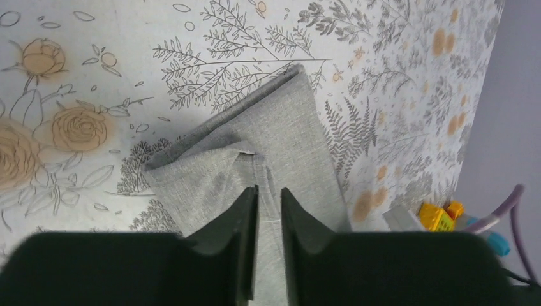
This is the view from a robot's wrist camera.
* **depth to the grey cloth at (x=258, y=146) (metres):** 0.23
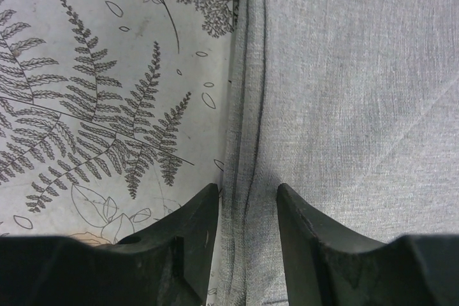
* **depth to the grey cloth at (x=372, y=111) (metres):** 0.17
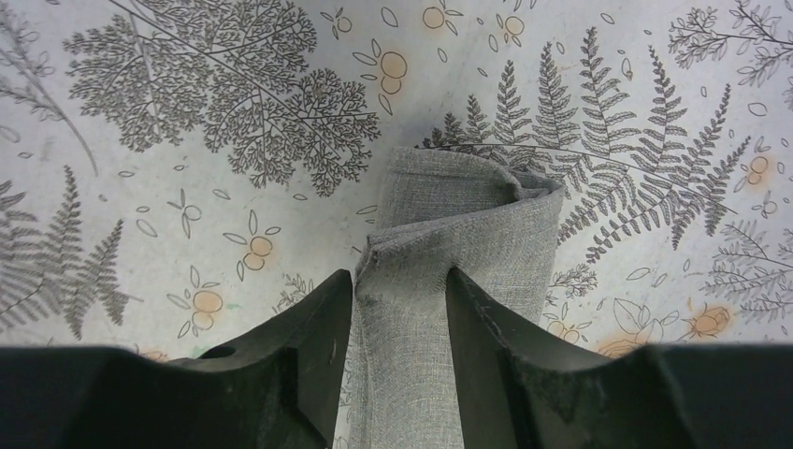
* **depth to the grey cloth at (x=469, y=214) (metres):** 0.15
